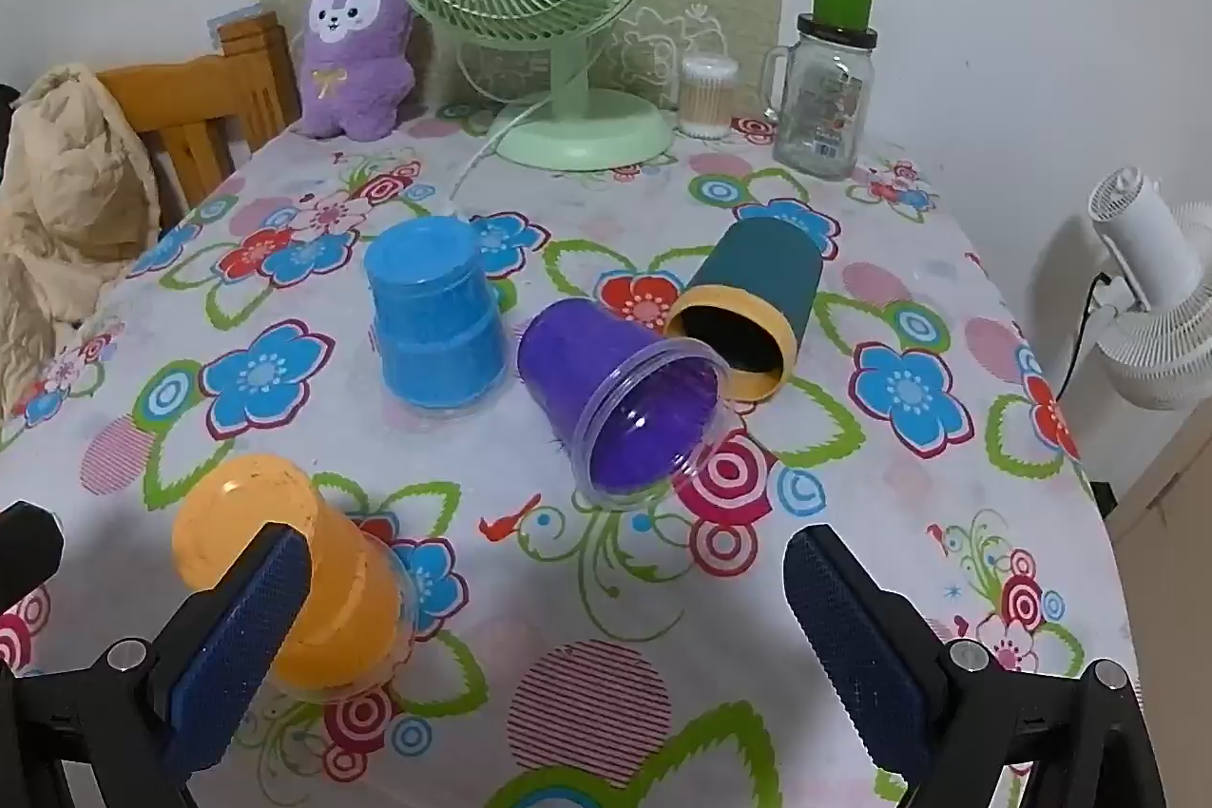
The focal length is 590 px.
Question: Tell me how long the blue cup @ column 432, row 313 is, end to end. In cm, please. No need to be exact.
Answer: 9 cm.

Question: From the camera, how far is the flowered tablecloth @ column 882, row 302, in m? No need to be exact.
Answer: 0.34 m.

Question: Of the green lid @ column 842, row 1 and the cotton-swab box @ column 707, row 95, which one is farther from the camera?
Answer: The cotton-swab box.

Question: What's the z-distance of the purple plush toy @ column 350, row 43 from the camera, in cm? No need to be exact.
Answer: 50 cm.

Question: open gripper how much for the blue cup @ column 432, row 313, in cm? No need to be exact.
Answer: 6 cm.

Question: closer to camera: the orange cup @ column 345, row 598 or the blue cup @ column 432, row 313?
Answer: The orange cup.

